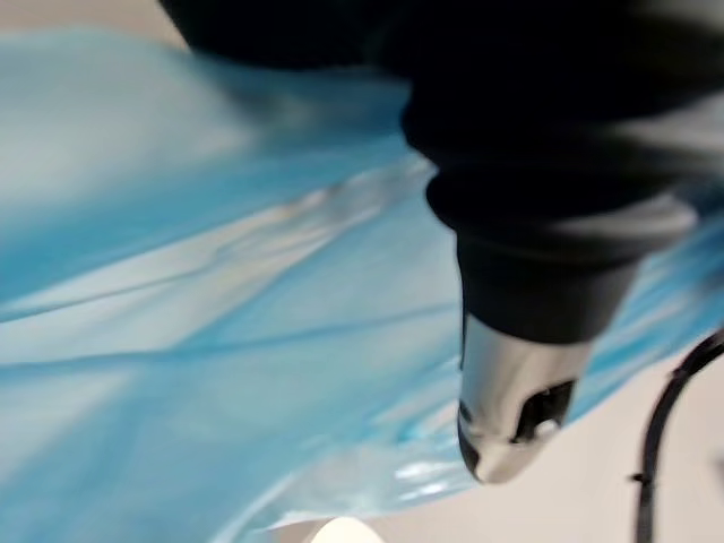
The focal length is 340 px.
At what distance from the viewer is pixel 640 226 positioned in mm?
94

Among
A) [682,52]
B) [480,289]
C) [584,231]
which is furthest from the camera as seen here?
[480,289]

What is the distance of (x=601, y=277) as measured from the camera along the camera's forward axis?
10.5cm

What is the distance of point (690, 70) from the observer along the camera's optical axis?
0.245 ft

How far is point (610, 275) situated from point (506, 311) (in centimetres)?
3.3

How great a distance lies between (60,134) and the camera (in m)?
0.200

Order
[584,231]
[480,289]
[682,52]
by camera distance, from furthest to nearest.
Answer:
[480,289]
[584,231]
[682,52]

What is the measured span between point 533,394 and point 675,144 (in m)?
0.096

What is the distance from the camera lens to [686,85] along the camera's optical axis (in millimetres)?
76

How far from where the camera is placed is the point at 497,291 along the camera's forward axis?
0.389 feet

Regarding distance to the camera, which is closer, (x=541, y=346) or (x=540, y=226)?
(x=540, y=226)

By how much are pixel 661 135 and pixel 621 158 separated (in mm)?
22

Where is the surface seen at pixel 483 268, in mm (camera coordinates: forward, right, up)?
(117, 38, 4)

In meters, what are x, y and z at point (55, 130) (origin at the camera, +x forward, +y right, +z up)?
(0.197, -0.185, 0.087)

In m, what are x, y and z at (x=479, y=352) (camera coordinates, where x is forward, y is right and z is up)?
(0.140, 0.043, -0.029)

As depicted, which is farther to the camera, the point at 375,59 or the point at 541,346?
the point at 541,346

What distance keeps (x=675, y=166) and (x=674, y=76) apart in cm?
2.2

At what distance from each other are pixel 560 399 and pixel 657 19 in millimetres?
123

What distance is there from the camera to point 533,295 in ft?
0.371

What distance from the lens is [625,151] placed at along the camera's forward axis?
71mm

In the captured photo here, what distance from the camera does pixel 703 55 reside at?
73 mm

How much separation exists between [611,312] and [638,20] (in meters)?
0.083

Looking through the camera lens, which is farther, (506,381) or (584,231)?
(506,381)
